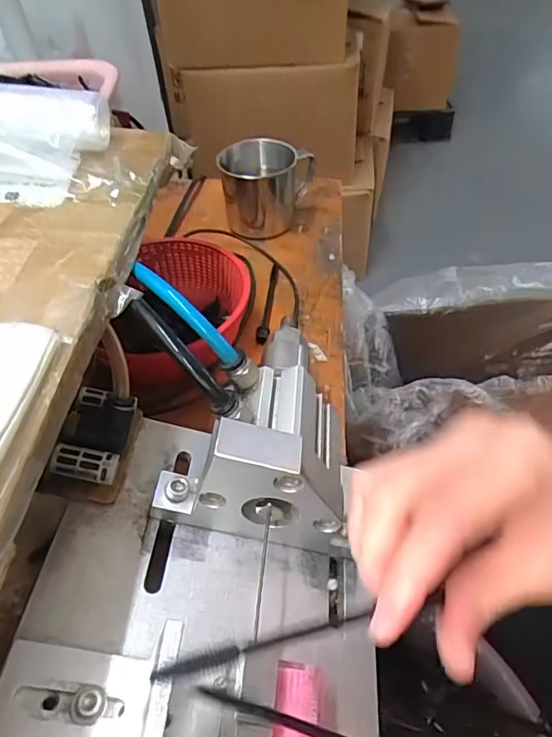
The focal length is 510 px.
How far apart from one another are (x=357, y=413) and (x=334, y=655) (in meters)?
0.452

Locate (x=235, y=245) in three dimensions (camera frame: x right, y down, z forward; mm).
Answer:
(-38, -117, 488)

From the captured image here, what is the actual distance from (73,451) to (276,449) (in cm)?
9.8

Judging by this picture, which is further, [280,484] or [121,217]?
[121,217]

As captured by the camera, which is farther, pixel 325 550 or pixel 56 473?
pixel 325 550

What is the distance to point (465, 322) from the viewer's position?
0.864 meters

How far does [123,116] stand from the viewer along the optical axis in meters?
1.475

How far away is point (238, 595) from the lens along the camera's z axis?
241 mm

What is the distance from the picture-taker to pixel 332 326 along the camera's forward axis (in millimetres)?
412

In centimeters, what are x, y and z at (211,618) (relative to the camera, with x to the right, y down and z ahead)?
(-2.9, 11.2, 23.0)

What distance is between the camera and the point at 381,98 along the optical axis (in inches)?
69.71

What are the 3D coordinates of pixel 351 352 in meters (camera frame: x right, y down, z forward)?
(0.111, -0.024, 0.760)

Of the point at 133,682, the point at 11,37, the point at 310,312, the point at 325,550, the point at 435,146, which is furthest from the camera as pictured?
the point at 435,146

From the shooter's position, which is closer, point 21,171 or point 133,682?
point 133,682

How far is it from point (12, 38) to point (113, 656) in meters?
0.810

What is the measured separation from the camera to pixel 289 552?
0.262 m

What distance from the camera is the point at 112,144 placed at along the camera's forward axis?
0.326 meters

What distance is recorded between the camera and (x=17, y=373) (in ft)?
0.599

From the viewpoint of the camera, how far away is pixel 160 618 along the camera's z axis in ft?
0.736

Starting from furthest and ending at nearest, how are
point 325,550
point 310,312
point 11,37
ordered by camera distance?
point 11,37
point 310,312
point 325,550

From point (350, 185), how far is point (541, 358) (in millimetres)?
784

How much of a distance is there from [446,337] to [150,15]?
122.3 centimetres

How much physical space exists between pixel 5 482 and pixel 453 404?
62.0 cm
